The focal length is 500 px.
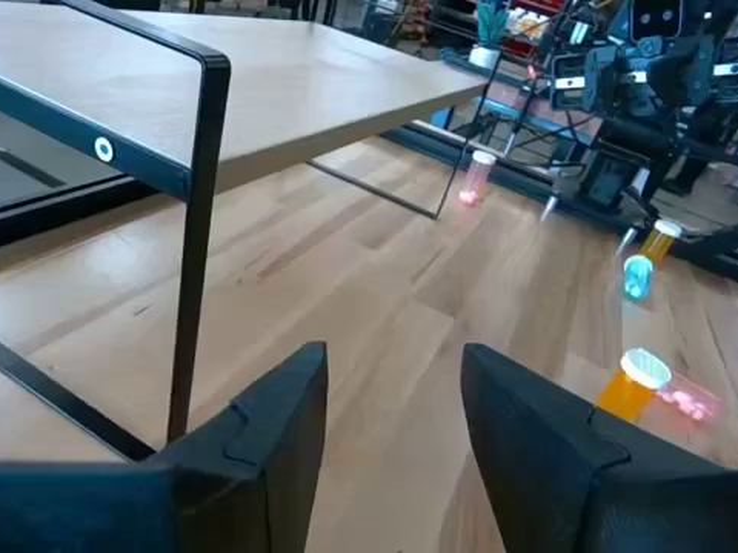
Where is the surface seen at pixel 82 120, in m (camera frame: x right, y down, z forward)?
(-0.092, -0.050, 0.157)

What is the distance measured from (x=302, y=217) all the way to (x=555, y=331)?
24.5 centimetres

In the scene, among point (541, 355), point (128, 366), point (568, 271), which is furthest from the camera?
point (568, 271)

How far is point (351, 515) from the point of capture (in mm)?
232

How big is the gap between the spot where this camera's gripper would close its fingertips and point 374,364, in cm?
21.6

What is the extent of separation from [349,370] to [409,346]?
56mm

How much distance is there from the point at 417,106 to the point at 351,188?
25.4 cm

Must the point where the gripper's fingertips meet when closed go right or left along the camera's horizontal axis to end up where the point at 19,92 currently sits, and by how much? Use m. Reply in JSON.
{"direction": "left", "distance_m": 0.126}

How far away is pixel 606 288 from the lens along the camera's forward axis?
51.2 centimetres

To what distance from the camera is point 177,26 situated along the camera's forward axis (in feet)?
1.011

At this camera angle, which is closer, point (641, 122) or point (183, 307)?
point (183, 307)

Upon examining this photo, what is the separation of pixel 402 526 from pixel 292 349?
125 millimetres

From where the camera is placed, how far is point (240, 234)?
413 millimetres

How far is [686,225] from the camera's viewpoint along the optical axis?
2.140ft

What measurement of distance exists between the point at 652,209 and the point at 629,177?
5.2 centimetres

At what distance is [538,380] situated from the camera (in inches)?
3.42

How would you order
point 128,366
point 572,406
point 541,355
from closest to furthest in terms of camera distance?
point 572,406
point 128,366
point 541,355

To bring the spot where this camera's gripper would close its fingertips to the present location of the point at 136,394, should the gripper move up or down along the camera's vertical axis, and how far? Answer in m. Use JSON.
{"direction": "down", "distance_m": 0.042}

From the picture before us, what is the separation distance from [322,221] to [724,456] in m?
0.358

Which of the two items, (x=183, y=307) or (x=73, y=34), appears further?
(x=73, y=34)

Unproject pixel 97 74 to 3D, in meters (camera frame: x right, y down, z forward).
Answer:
(-0.107, -0.080, 0.193)

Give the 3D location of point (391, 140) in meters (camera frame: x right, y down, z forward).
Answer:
(0.033, -0.204, 0.750)

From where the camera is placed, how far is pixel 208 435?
0.064 m

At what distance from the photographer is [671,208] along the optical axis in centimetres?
66.0

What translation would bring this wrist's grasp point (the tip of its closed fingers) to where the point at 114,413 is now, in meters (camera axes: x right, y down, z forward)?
(-0.135, 0.049, 0.134)

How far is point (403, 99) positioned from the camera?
0.306m
